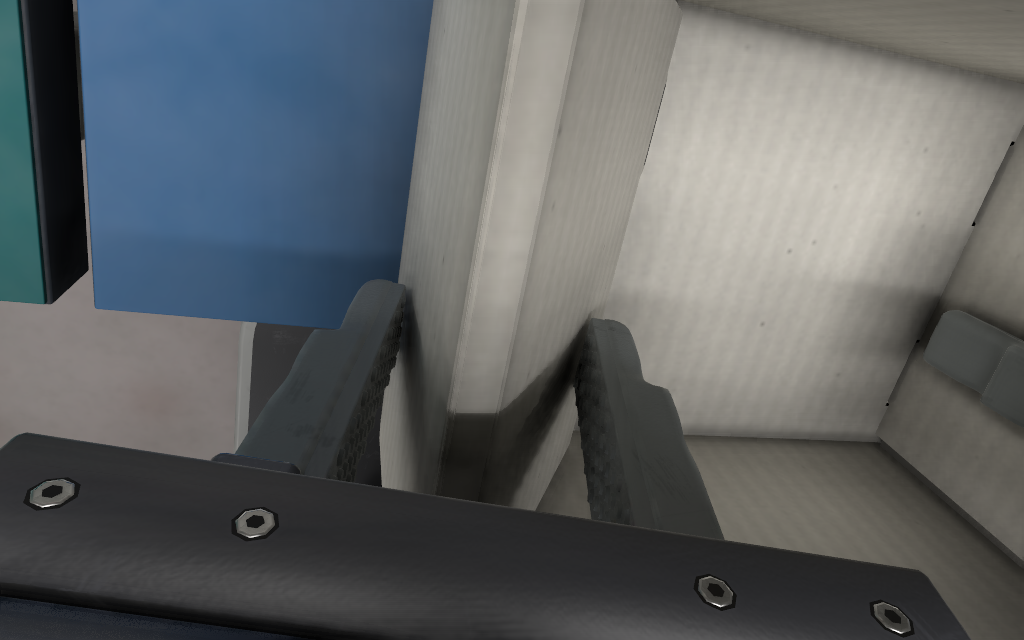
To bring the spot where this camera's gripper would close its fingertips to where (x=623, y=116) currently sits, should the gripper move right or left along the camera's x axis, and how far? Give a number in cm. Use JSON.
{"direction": "right", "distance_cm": 2.7}

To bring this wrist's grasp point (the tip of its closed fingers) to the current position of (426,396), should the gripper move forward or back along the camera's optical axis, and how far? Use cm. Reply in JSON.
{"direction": "back", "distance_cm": 4.5}

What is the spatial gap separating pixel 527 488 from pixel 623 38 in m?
0.101

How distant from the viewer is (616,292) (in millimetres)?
209

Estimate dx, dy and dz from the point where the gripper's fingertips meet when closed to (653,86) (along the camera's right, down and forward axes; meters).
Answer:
(0.038, -0.059, -0.012)

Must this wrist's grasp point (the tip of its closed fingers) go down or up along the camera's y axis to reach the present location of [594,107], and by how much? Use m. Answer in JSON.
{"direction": "up", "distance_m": 0.037}

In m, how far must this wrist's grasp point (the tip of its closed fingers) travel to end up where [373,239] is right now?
0.051

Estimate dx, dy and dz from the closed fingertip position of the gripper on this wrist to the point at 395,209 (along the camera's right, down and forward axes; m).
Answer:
(-0.029, -0.036, 0.022)

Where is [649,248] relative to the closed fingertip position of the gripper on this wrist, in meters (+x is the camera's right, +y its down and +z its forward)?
(0.049, -0.027, 0.041)

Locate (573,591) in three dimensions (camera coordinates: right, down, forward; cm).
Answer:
(0.6, 2.9, 6.7)

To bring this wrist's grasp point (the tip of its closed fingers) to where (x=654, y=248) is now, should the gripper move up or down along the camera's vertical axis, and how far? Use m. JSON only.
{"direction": "up", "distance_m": 0.027}

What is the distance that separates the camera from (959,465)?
227 millimetres

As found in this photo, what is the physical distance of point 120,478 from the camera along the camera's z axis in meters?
0.069

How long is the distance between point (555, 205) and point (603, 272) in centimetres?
7.2

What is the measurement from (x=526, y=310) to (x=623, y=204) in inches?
2.93

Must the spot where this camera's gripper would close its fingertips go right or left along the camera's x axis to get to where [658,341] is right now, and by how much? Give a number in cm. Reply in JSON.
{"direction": "right", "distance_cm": 5.6}

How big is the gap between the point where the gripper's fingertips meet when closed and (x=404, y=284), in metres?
0.028

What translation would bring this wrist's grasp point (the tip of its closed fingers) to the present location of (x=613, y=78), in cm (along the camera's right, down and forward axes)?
(2.2, -4.4, -5.6)

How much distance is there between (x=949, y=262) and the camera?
234 mm

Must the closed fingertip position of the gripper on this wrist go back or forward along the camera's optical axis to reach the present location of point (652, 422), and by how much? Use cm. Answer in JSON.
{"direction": "back", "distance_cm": 4.2}
